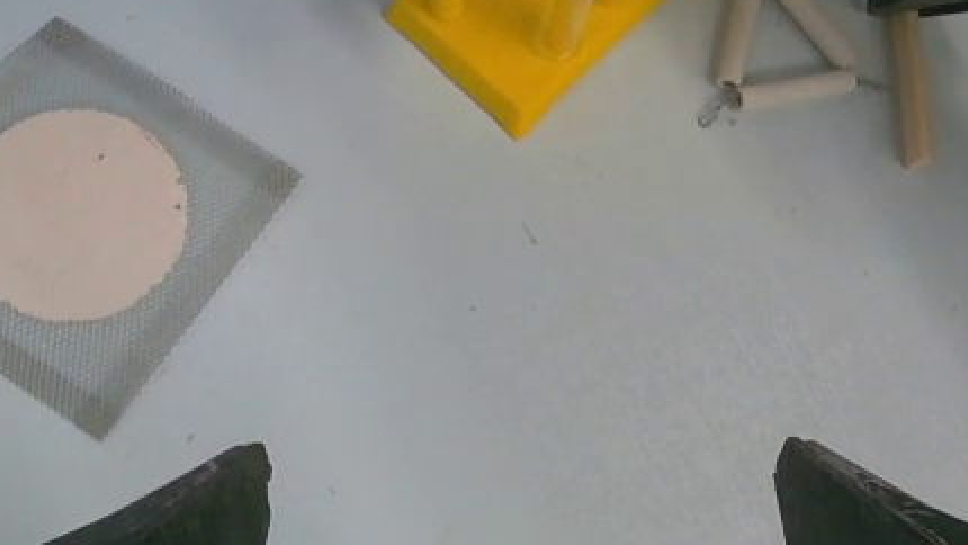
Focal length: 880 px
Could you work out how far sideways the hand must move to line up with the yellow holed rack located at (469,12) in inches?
left 0.9

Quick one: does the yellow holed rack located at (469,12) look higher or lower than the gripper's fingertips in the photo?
higher

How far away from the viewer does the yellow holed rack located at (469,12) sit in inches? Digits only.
14.3

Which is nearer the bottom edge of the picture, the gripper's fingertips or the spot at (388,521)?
the spot at (388,521)

